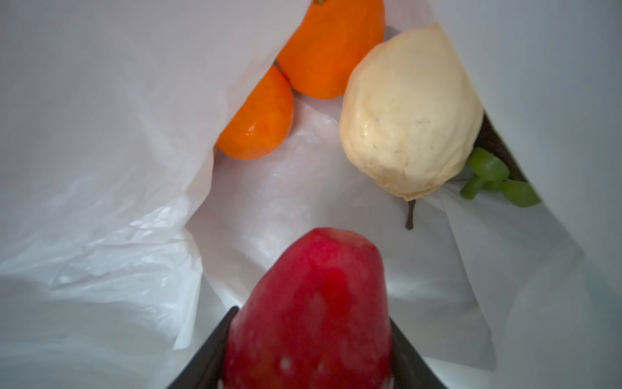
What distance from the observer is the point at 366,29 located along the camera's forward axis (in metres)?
0.110

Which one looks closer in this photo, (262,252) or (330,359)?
(330,359)

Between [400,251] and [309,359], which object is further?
[400,251]

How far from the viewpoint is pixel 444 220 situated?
0.474 feet

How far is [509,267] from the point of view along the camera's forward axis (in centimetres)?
13.8

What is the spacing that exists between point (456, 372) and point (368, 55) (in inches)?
6.19

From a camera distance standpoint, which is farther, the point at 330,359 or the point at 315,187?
the point at 315,187

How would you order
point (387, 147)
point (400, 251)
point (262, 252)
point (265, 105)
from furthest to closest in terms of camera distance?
point (262, 252) → point (400, 251) → point (265, 105) → point (387, 147)

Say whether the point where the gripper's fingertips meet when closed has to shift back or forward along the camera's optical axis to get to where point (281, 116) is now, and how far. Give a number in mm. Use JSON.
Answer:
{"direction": "forward", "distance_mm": 37}

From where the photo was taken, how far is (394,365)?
0.068 metres

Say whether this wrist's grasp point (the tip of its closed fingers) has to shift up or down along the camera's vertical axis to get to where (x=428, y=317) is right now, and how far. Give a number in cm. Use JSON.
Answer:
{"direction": "down", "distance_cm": 2.8}

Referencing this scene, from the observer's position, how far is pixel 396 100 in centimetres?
9.1

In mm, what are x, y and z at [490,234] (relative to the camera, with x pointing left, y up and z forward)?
(-119, -25, 140)

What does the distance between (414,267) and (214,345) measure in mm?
128

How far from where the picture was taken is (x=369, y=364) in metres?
0.063

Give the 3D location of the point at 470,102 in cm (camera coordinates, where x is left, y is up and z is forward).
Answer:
(-6.6, 3.4, 8.7)

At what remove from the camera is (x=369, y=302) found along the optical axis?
73mm

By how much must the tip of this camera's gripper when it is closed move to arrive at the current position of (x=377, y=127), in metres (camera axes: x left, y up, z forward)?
(-0.033, 0.078, 0.005)

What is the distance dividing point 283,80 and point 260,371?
0.133 meters

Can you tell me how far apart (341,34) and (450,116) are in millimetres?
64

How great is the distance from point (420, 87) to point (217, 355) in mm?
116

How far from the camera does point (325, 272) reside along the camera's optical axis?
0.072 meters

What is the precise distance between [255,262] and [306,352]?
11.7cm

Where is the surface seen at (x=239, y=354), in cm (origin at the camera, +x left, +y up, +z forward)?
(2.0, -4.6, 6.6)

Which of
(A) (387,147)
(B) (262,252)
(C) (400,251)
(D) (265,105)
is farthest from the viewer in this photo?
(B) (262,252)

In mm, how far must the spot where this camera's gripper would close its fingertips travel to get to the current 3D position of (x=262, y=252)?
83

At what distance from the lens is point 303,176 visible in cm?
16.5
